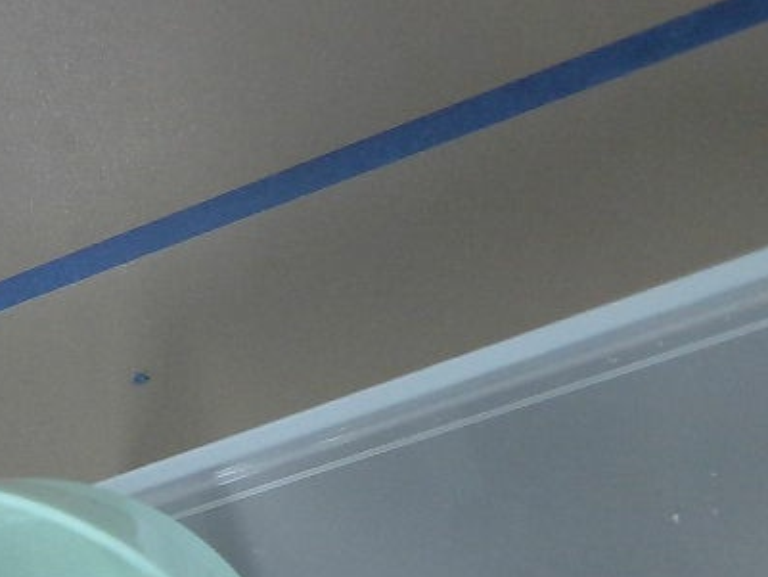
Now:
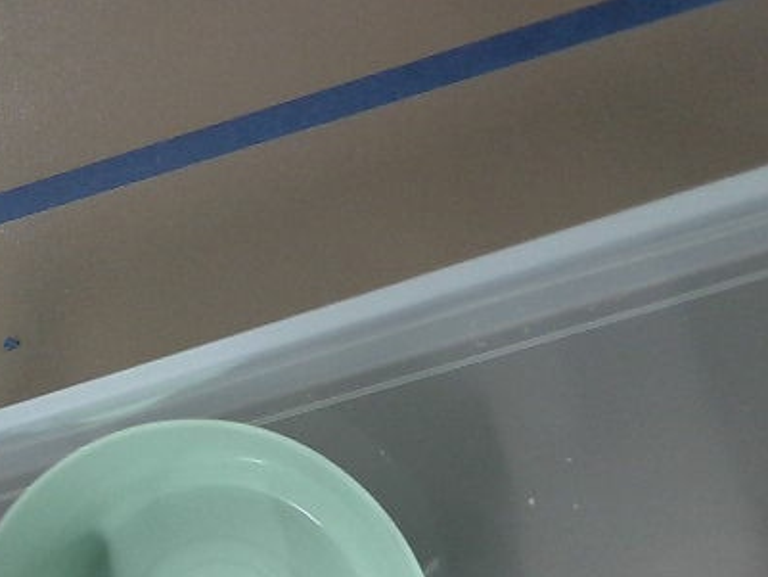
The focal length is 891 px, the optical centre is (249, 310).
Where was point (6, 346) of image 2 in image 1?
[135, 380]
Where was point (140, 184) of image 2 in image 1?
[256, 218]
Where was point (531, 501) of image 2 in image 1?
[675, 517]
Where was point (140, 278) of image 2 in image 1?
[262, 310]
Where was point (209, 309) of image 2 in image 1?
[332, 337]
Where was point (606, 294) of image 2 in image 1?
[742, 302]
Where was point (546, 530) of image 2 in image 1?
[692, 545]
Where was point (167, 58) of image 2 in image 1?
[275, 92]
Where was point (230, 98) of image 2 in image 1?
[340, 127]
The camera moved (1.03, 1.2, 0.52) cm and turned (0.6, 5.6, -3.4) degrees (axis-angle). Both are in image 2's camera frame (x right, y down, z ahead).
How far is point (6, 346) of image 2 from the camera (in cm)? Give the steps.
Match in image 1: (135, 380)
Lens distortion: small
Without the rotation = (135, 380) rotated by (-0.6, -5.6, 3.4) degrees = (41, 381)
Parallax in x = 41 − 6 = 35 px
Pixels from centre = 41 − 249 = -208 px
Depth = (focal length × move right − pixels from centre × move ahead) / parallax = (891 × 1.03 − (-208) × 0.52) / 35 = (917.73 − (-108.16)) / 35 = 1025.89 / 35 = 29.3 cm
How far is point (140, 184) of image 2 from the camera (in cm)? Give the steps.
Match in image 1: (256, 218)
Lens distortion: small
Without the rotation = (256, 218) rotated by (-0.6, -5.6, 3.4) degrees = (174, 225)
Parallax in y = 225 − 184 = 41 px
Pixels from centre = 225 − 310 = -85 px
Depth = (focal length × move down − pixels from centre × move ahead) / parallax = (891 × 1.2 − (-85) × 0.52) / 41 = (1069.2 − (-44.2)) / 41 = 1113.4 / 41 = 27.2 cm
